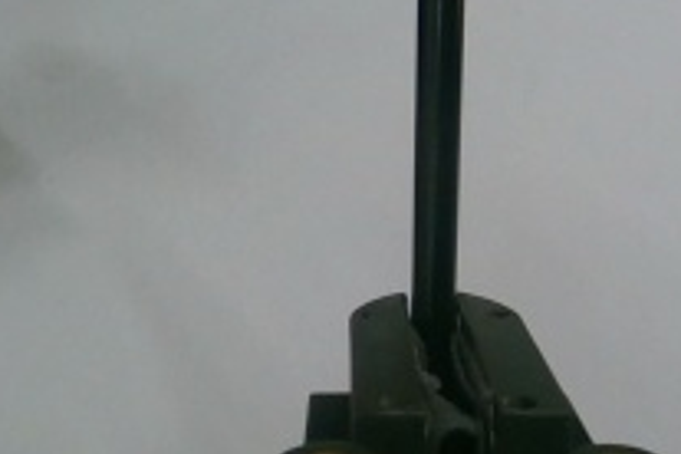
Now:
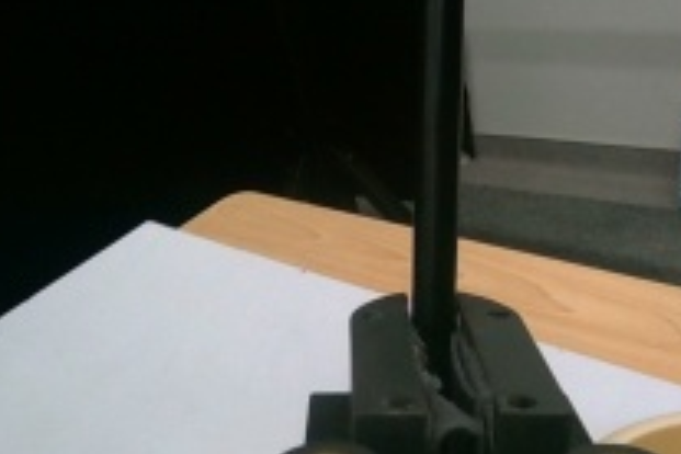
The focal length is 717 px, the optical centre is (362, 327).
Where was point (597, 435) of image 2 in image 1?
out of view
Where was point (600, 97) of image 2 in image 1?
out of view
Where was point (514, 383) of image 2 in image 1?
on the gripper
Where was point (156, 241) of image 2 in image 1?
out of view
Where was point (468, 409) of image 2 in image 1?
on the gripper
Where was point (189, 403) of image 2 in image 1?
hidden
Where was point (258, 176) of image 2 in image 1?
out of view
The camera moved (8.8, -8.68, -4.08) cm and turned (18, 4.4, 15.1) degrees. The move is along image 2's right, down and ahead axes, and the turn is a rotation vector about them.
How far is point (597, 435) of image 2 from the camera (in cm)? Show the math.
In image 1: out of view, so can't triangulate
Depth by eye ≈ 33.4 cm
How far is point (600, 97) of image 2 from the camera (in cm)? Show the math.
In image 1: out of view, so can't triangulate
Depth by eye ≈ 171.7 cm
